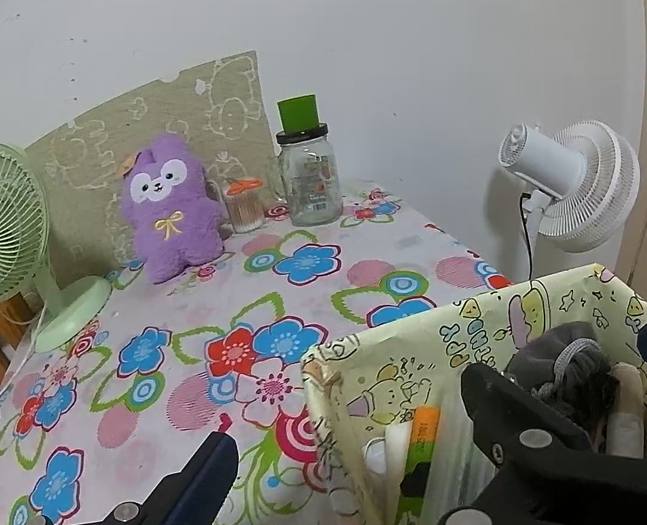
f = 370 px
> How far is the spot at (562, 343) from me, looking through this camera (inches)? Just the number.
6.7
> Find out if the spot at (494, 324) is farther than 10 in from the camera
Nope
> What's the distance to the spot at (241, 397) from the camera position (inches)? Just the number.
11.2
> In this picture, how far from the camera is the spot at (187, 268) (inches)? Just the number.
20.4
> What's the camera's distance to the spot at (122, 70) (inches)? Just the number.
18.7
